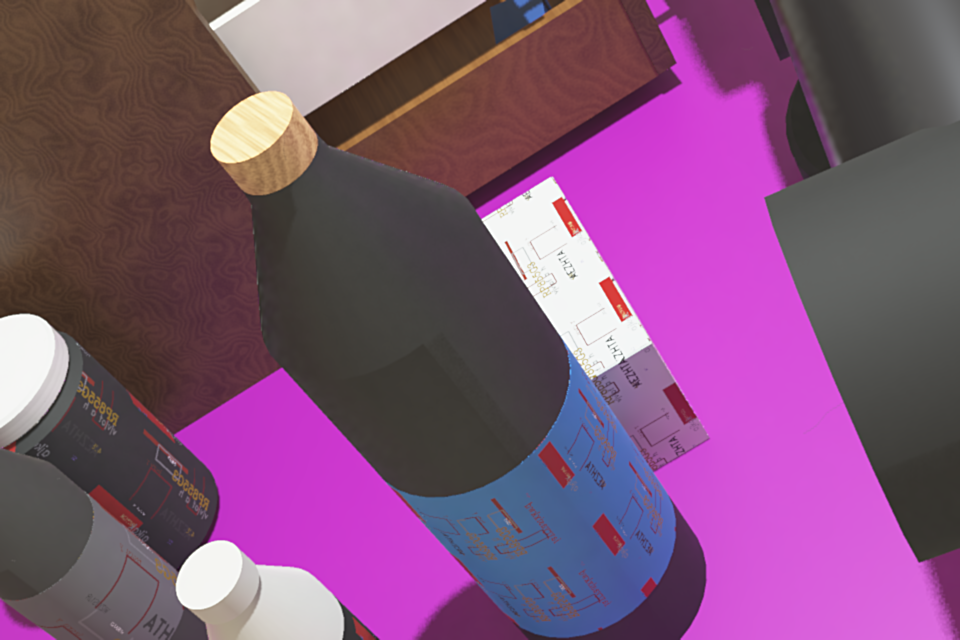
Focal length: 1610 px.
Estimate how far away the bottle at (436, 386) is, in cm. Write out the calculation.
True span ≈ 8.5 cm
Opposite edges: (352, 444), (545, 313)
Span in the image = √((545 − 352)² + (444 − 313)²) = 233 px
Depth = focal length × true span / span in the image = 1610 × 8.5 / 233 = 58.7 cm
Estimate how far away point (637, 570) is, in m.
0.654
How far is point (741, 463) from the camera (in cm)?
73.4
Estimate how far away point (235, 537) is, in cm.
84.6
